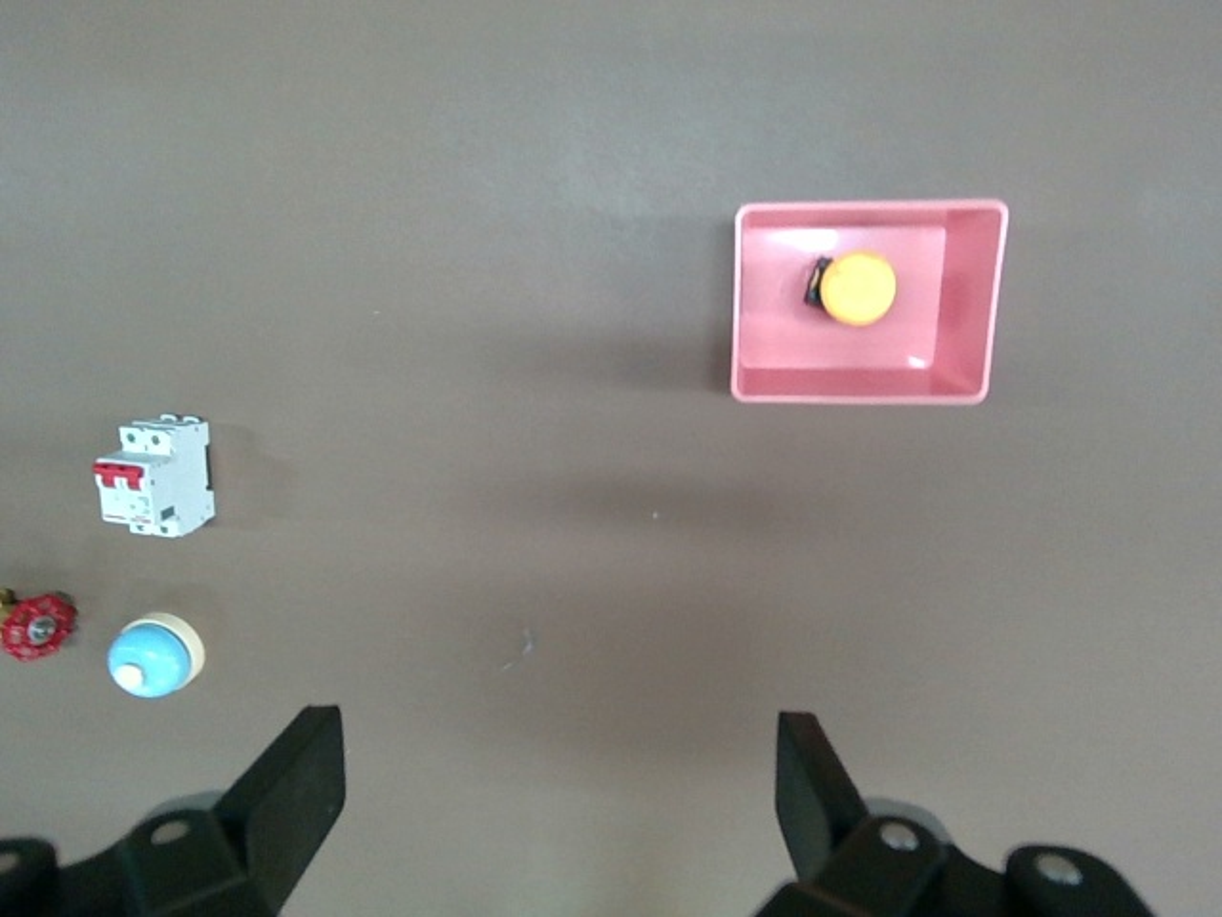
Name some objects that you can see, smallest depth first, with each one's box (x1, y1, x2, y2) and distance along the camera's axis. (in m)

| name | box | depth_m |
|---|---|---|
| yellow round knob | [819, 252, 897, 327] | 0.392 |
| pink plastic tray | [731, 201, 1008, 403] | 0.476 |
| white circuit breaker | [94, 415, 214, 537] | 0.489 |
| red valve handle | [0, 594, 76, 661] | 0.552 |
| blue and white cap | [107, 613, 204, 699] | 0.559 |

